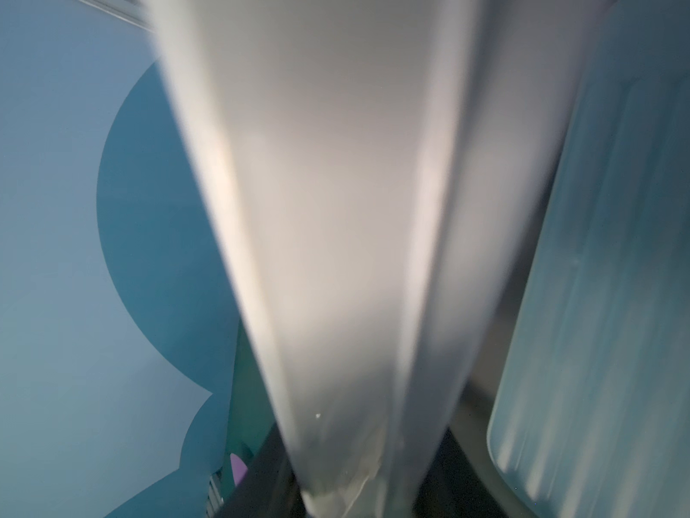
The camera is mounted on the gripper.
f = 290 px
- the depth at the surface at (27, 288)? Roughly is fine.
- It's 38 cm away.
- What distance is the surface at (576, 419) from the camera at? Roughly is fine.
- Roughly 14 cm.
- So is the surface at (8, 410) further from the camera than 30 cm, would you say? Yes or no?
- yes
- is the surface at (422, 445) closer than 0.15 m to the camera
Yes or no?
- yes
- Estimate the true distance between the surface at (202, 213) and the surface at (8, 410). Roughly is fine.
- It comes to 34 cm.
